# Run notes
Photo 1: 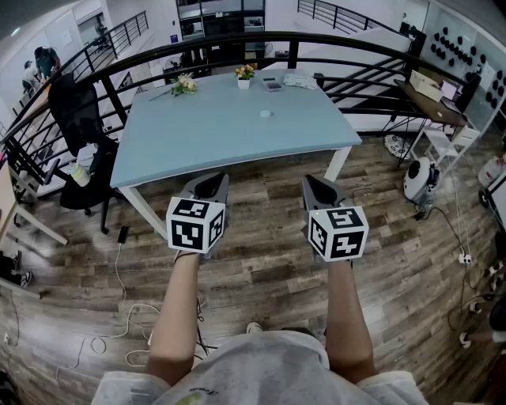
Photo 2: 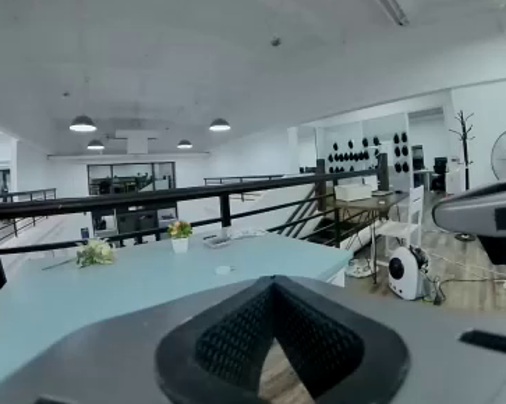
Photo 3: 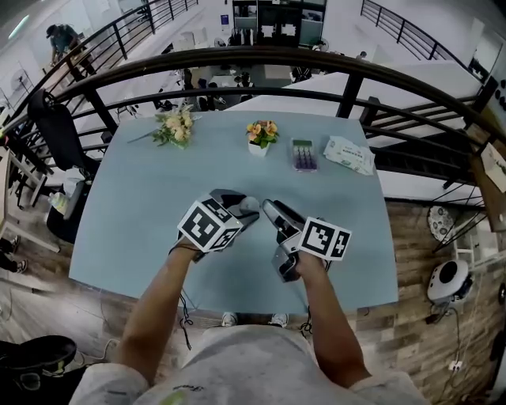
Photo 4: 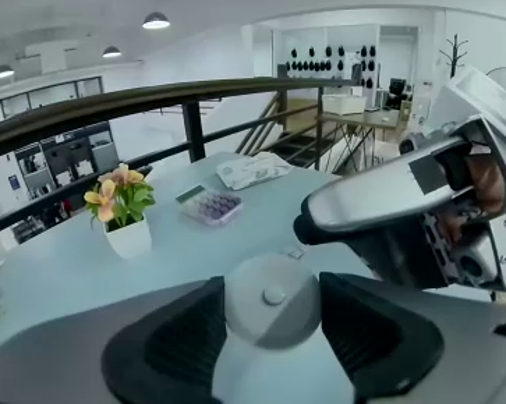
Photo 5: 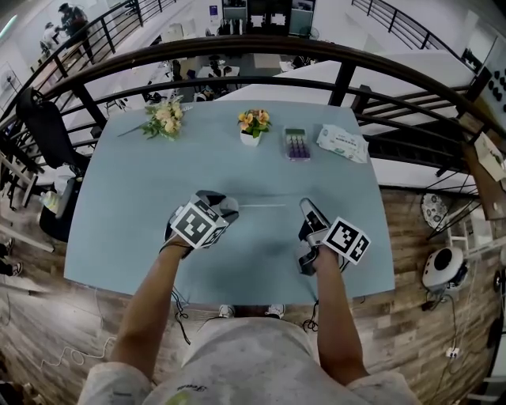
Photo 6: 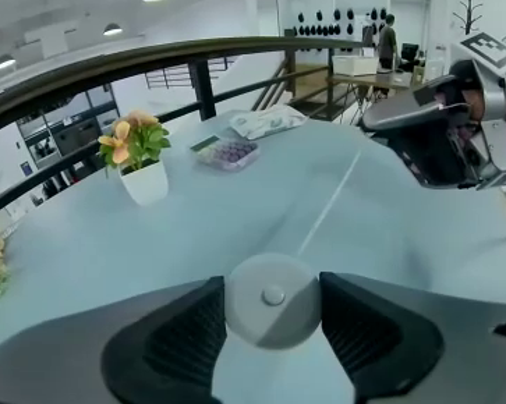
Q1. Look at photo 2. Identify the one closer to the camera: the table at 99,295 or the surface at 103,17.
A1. table at 99,295

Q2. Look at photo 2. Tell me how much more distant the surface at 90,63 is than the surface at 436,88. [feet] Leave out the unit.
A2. 2.7

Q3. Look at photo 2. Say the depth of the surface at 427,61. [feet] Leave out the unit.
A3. 6.9

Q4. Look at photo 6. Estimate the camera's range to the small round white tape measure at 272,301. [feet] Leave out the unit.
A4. 0.3

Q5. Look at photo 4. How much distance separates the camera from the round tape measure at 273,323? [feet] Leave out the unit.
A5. 0.3

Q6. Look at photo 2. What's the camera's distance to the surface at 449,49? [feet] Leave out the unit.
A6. 5.9

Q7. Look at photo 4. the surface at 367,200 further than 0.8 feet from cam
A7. no

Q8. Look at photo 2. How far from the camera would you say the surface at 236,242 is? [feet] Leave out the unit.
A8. 3.4

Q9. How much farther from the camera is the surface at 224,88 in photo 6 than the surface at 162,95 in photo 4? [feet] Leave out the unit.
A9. 5.9

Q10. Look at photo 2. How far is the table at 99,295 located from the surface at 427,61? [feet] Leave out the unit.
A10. 13.6

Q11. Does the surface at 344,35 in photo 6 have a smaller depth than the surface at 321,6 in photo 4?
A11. no

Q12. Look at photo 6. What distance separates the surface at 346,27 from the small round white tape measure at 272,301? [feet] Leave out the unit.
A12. 17.9

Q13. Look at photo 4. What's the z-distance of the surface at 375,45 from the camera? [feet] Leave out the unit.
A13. 10.9

